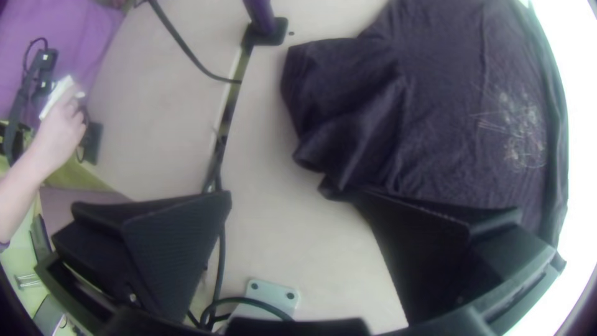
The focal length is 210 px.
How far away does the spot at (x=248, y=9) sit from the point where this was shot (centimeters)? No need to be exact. 19 cm
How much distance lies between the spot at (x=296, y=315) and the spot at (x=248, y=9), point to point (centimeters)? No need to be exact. 34 cm
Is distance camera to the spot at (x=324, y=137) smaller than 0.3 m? yes
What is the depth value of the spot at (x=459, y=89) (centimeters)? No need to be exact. 20 cm
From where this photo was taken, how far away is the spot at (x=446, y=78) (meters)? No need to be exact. 0.21 m
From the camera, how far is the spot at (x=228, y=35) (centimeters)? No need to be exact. 26 cm
